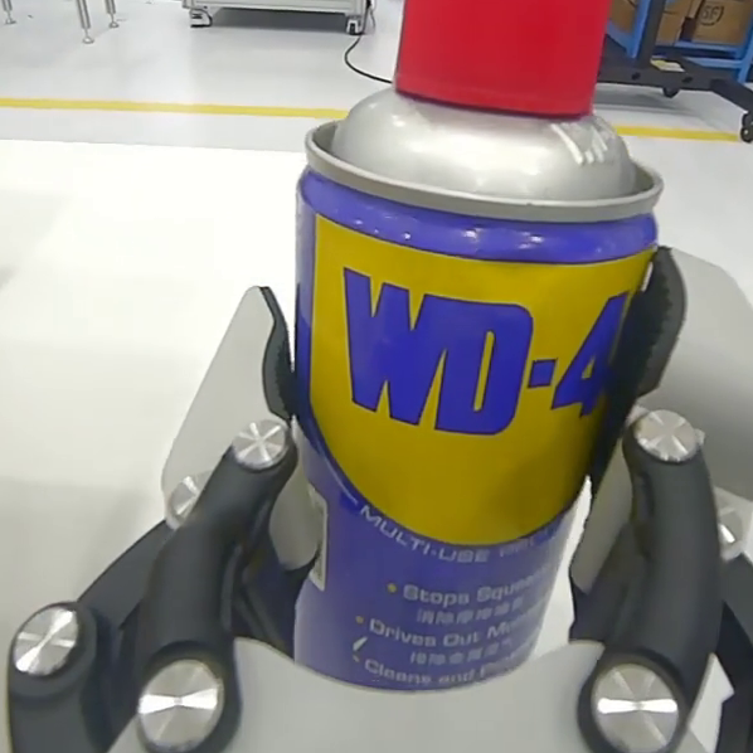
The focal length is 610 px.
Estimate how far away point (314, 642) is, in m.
0.121
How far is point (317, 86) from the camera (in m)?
2.452
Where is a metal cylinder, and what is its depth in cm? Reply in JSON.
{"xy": [475, 254], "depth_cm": 8.2}
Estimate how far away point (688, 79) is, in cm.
256.3
